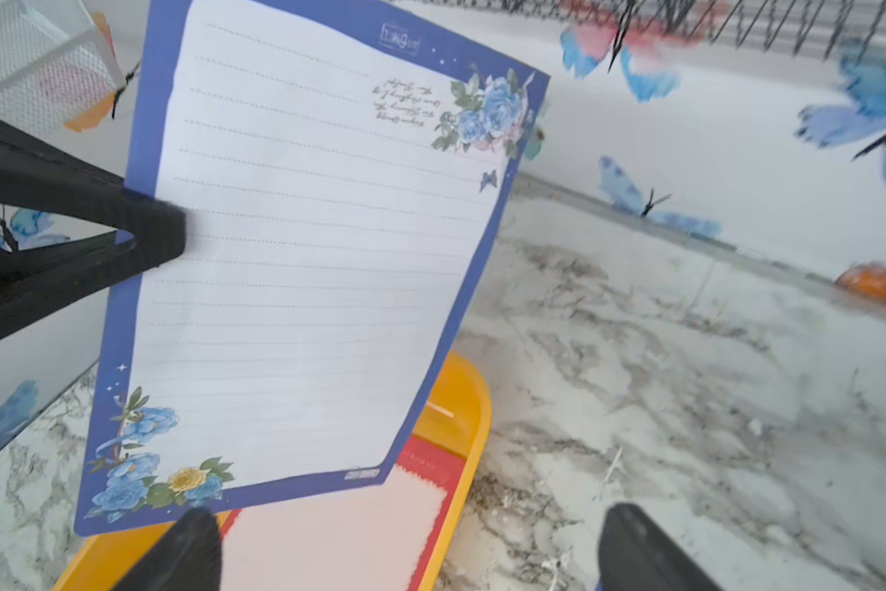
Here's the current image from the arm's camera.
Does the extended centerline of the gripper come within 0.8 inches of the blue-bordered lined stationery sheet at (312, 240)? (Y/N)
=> N.
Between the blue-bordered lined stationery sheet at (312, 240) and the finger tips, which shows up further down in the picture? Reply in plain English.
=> In the picture, the finger tips appear further down.
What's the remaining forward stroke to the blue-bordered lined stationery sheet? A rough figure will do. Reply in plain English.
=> In the gripper's forward direction, the gap from the tips to the blue-bordered lined stationery sheet measures 4 inches.
